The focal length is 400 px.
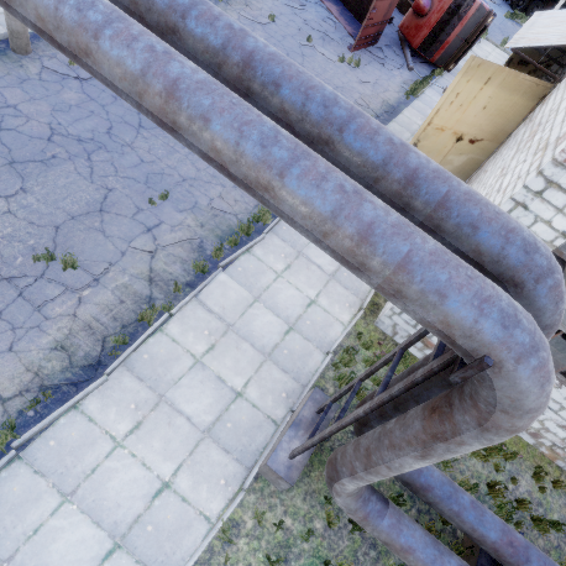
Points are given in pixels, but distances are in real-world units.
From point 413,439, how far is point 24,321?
6624mm

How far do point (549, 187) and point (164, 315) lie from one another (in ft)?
22.4

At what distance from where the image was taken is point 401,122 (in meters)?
16.2

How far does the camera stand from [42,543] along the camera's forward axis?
17.1 ft

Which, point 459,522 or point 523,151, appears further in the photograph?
point 523,151

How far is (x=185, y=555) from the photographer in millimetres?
5698

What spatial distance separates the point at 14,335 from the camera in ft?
21.9

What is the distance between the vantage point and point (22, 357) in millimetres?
6506

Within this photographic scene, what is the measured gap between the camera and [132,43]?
3.19 m

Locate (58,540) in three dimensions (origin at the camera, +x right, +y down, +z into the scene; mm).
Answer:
(-3161, 3637, 5298)

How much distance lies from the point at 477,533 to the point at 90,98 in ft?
42.8

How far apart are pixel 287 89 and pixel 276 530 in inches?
251

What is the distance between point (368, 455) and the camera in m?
4.70

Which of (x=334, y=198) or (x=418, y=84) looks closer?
(x=334, y=198)

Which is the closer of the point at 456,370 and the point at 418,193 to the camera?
the point at 456,370

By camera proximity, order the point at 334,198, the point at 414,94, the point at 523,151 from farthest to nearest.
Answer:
1. the point at 414,94
2. the point at 523,151
3. the point at 334,198

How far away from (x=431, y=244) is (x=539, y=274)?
4.17 ft

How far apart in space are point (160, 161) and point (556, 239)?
8810 millimetres

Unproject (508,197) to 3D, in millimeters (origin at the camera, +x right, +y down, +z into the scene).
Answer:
(3650, -1368, 6592)

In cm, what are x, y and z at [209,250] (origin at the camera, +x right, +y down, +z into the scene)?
(-172, -73, 920)

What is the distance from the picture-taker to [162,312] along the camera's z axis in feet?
25.9

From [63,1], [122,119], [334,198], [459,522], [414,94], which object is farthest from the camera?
[414,94]

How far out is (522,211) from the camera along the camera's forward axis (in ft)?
21.3
